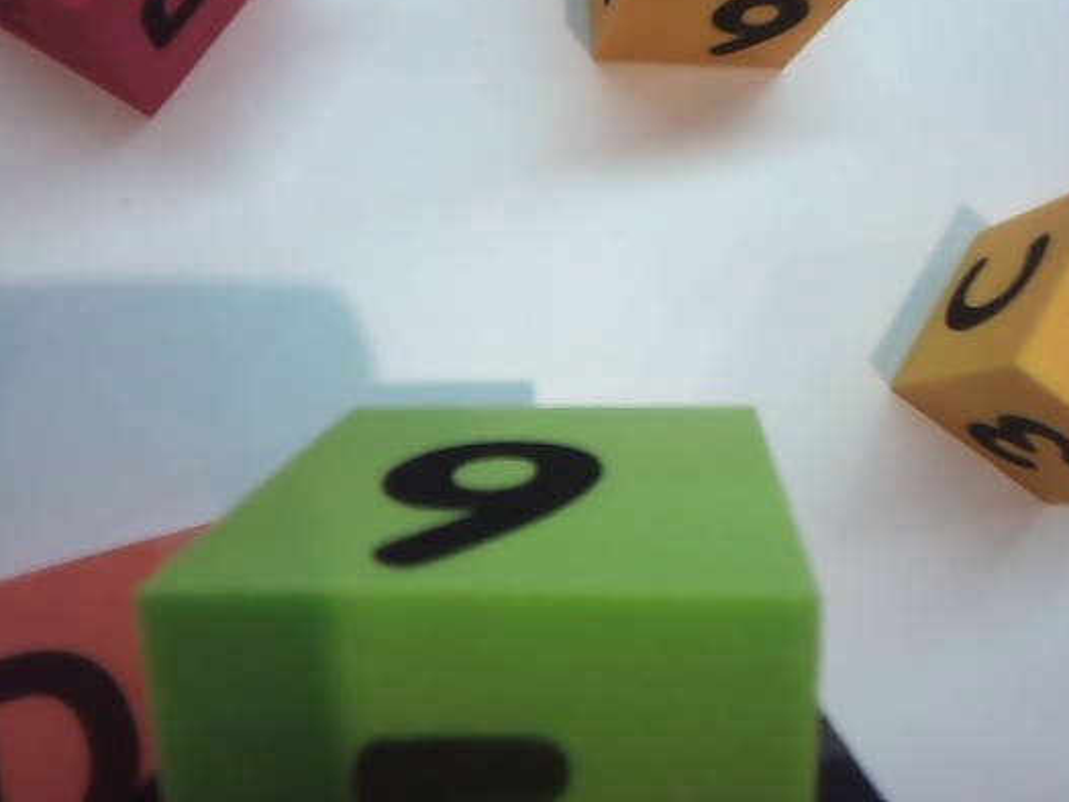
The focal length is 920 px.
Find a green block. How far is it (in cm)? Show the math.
Position in the image: (535, 603)
Edges: (141, 605), (817, 605)
Size in pixels = 817 - 141 = 676 px
Actual size ≈ 4.9 cm
Distance from the camera = focal length × actual size / size in pixels = 920 × 4.9 / 676 = 6.7 cm
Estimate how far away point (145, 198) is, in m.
0.197
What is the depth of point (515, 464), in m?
0.098
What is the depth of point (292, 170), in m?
0.205
